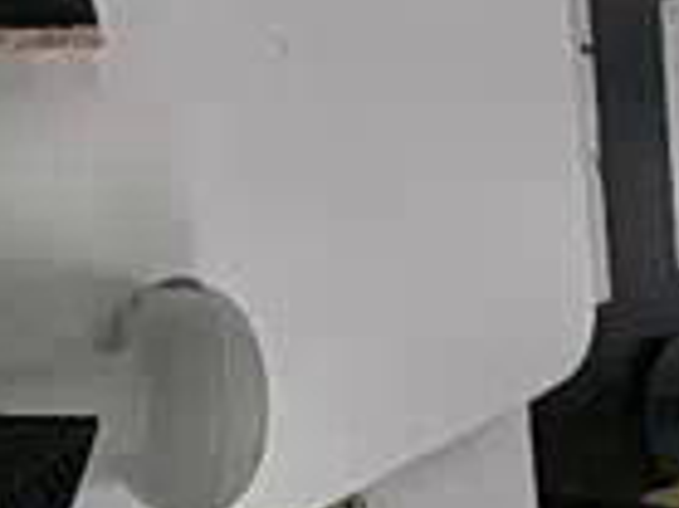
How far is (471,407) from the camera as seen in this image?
1.621 feet

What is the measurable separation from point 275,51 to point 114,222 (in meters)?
0.096

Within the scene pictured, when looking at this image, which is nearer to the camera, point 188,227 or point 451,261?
point 188,227

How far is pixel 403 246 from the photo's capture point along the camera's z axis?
0.455 metres

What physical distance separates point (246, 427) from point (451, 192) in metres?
0.218

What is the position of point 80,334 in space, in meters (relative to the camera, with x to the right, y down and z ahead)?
(-0.080, 0.025, 0.342)

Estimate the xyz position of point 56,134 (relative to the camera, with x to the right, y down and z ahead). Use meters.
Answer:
(-0.086, -0.037, 0.333)

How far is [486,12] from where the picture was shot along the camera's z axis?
1.632 feet

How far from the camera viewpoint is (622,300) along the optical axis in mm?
2176

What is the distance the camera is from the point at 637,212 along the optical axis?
222.1 cm

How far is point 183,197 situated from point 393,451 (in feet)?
0.507

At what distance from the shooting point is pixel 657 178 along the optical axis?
228.4 cm

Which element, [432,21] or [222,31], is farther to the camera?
[432,21]

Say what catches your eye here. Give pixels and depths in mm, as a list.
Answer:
- scanner [207,402]: 285 mm

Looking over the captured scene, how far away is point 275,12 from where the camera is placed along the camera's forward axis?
400mm

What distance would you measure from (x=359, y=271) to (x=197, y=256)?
0.275ft

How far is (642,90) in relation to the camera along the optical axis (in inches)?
88.22
